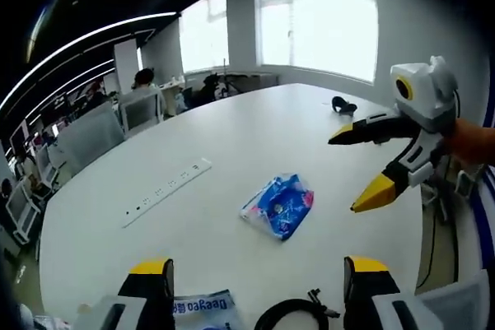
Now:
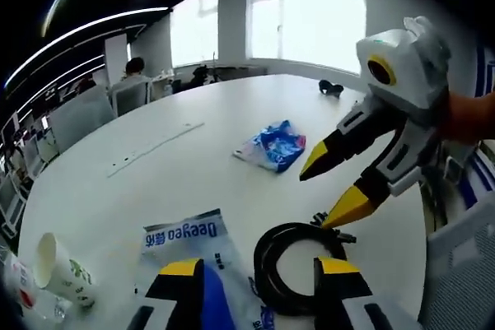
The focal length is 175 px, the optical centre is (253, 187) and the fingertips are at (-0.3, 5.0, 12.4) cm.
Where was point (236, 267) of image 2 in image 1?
out of view
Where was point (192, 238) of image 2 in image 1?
[207, 310]
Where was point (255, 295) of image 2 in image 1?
out of view
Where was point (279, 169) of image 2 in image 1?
[284, 237]
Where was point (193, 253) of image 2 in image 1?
[208, 321]
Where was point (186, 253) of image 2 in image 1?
[203, 320]
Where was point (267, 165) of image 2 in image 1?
[272, 233]
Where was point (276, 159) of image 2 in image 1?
[281, 227]
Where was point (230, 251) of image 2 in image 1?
[237, 321]
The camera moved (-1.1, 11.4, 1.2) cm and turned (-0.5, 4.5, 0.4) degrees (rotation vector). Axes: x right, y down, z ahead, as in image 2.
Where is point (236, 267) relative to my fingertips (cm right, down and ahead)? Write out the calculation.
Same point in image 1: out of view, so can't triangulate
Depth: about 16.3 cm
Right of the camera: about -1.7 cm
Down from the camera: about 8.1 cm
From the fingertips = (right, down, depth) - fingertips = (-1.7, 8.1, 16.3) - (-0.3, 5.0, 12.4) = (-1.4, 3.1, 3.9) cm
Would the fingertips close on that exact spot? no
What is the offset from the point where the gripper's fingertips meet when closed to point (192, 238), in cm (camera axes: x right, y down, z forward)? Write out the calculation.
Same point in image 1: (207, 310)
Lens distortion: too large to triangulate
Depth: about 17.6 cm
Right of the camera: about -6.6 cm
Down from the camera: about 5.5 cm
From the fingertips = (right, down, depth) - fingertips = (-6.6, 5.5, 17.6) - (-0.3, 5.0, 12.4) = (-6.3, 0.5, 5.2) cm
Would the fingertips close on that exact spot? no
